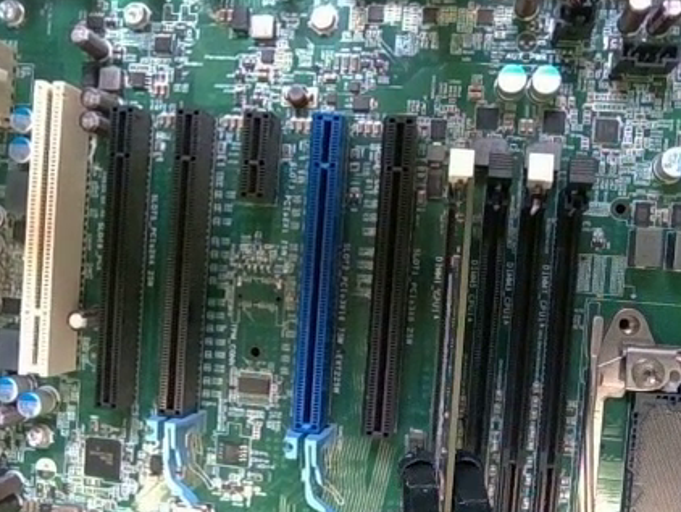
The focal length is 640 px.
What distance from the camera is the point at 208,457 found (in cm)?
19.4

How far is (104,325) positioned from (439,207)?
0.105m

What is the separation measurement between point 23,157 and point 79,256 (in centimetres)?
3.3

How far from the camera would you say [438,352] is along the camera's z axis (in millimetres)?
181

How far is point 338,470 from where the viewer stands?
186 millimetres

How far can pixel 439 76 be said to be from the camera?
0.186 metres

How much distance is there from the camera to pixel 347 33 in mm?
192

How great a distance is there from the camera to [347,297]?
18.8 cm

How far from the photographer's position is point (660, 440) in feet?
0.546

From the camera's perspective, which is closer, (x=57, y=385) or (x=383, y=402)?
(x=383, y=402)

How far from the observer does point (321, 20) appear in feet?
0.629

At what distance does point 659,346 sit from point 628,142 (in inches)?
2.26

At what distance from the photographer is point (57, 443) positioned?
204 millimetres

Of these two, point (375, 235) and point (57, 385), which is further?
point (57, 385)

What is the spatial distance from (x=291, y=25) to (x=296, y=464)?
0.430 ft

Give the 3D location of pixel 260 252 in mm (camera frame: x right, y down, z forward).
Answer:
(-24, -1, 194)

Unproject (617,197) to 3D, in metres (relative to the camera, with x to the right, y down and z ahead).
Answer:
(0.078, -0.016, 0.174)

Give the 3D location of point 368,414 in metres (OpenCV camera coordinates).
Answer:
(0.008, 0.045, 0.176)

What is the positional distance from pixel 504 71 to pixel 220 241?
0.096 metres

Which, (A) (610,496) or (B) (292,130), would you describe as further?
(B) (292,130)

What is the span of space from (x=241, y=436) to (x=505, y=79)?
0.423 feet
